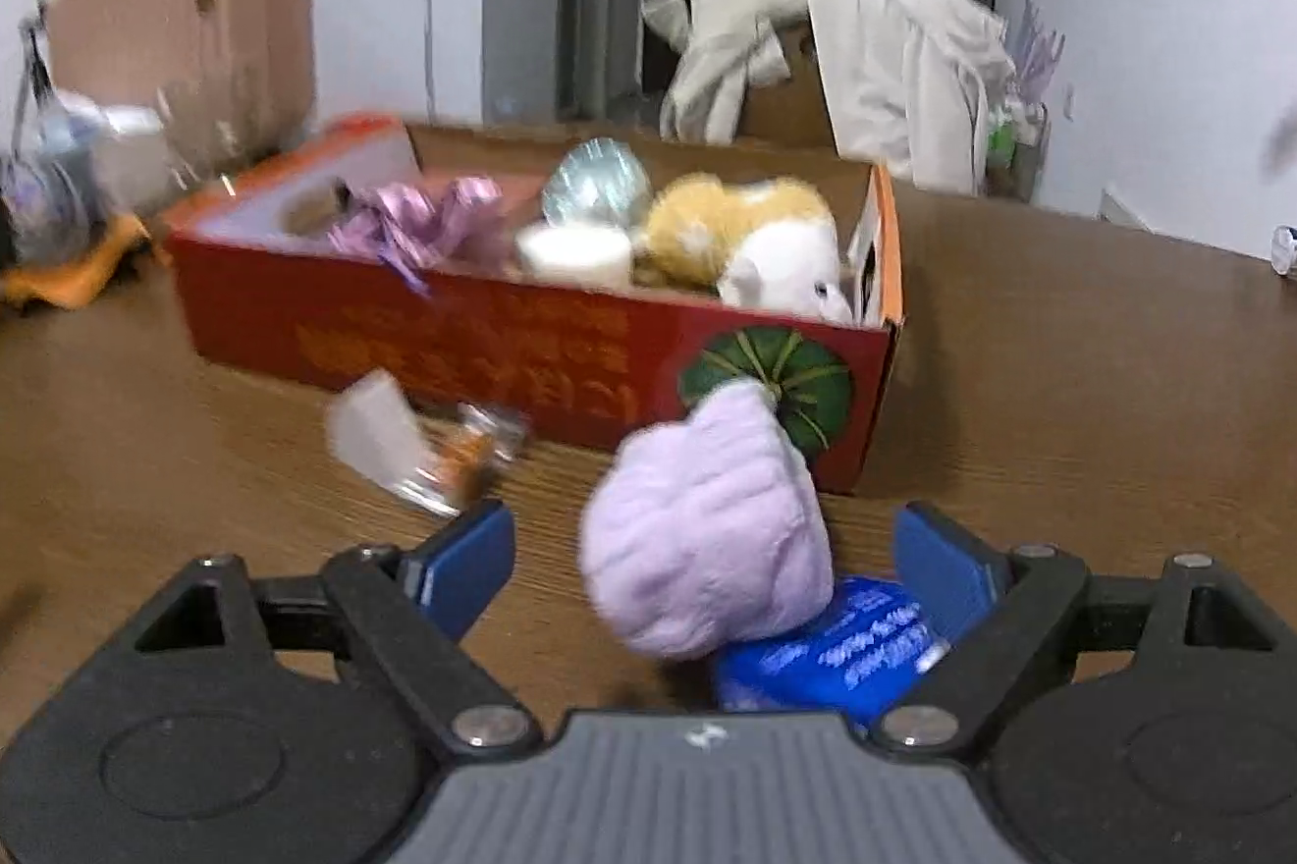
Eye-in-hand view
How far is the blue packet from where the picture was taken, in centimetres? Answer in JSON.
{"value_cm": 14.8}
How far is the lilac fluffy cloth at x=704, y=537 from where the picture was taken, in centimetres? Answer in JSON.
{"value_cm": 16.0}
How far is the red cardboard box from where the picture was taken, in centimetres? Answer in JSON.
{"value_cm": 25.1}
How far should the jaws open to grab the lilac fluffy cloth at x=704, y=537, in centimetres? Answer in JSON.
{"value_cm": 6.0}
